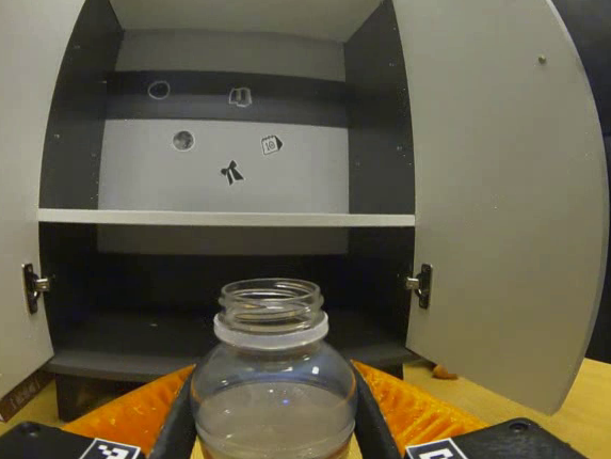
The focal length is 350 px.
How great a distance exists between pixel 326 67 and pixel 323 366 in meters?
0.692

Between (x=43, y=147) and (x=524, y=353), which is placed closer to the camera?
(x=524, y=353)

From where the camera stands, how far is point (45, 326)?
0.939ft

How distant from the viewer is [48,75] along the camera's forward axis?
25.9cm

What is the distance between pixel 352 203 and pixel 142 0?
58.4cm

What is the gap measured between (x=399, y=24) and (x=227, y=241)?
0.498 meters

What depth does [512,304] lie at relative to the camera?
10.39 inches

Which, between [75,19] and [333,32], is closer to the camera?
[75,19]

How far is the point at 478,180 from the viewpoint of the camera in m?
0.309

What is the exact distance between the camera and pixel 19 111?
0.723ft

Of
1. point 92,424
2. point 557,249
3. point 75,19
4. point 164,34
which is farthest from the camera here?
point 164,34

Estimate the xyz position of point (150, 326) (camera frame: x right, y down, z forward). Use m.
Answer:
(-0.234, 0.172, 0.468)

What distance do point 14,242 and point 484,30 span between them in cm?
52.6

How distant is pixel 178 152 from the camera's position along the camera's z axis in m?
0.563

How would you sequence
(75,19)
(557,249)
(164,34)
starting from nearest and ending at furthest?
1. (557,249)
2. (75,19)
3. (164,34)

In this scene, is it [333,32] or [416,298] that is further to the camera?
[333,32]

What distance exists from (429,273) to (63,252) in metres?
0.463

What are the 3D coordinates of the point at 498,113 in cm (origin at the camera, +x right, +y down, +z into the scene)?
(18.6, -12.1, 27.0)

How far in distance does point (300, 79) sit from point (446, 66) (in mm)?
367

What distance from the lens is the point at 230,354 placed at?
0.109 meters

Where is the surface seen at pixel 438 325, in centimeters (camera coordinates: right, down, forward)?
(15.8, 12.7, 36.6)

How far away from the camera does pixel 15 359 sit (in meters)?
0.211

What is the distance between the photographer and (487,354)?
11.21 inches
